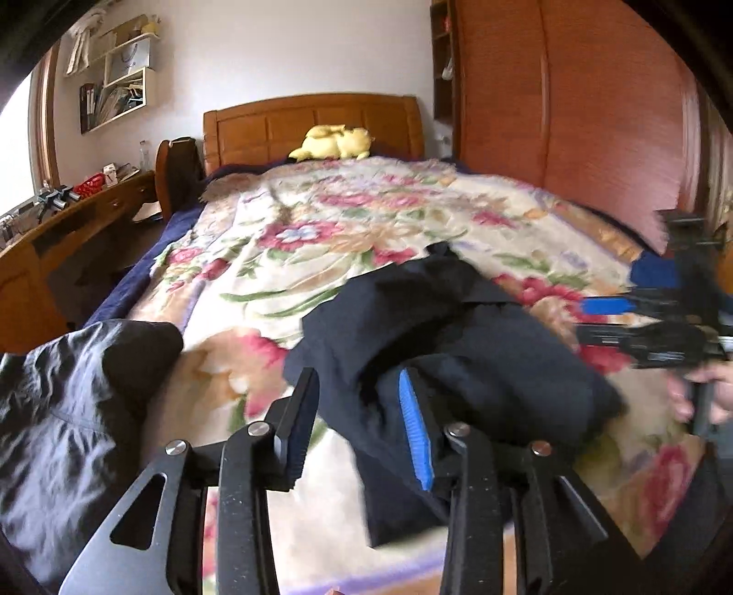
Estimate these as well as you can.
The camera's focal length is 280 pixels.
Question: Estimate how far from the lens the floral bedspread at pixel [321, 229] is. [centimeters] Answer in a sentence.
Answer: The z-distance from the camera to the floral bedspread at pixel [321, 229] is 67.9 centimeters.

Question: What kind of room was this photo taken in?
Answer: A bedroom

Question: What distance separates the spot at pixel [525, 162] from the camera in centimeters? Answer in a sentence.
Answer: The distance from the camera to the spot at pixel [525, 162] is 106.9 centimeters.

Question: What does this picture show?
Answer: Black gripper jaws are in front of a bed with dark, crumpled fabric lying on its patterned cover.

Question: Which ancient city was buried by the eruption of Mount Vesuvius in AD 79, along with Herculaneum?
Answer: Pompeii

Question: Depth reading at the wooden headboard at pixel [312, 119] in centimeters? Answer in a sentence.
Answer: In this image, the depth of the wooden headboard at pixel [312, 119] is roughly 150.8 centimeters.

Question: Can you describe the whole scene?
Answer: A bed with a flowery cover and a wooden headboard fills the middle of the view, with crumpled dark cloth lying on it and a yellow soft toy at the far end. A wooden desk and wall shelves are on the left, and a large reddish-brown wardrobe is on the right. Black gripper jaws reach in from the bottom, and a hand holds another black gripper at the right edge.

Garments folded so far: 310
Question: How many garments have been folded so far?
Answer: 310 garments

Question: Guess how far the yellow plush toy at pixel [335, 142] is from the lens. [centimeters] Answer in a sentence.
Answer: The image puts the yellow plush toy at pixel [335, 142] at a depth of 140.5 centimeters.

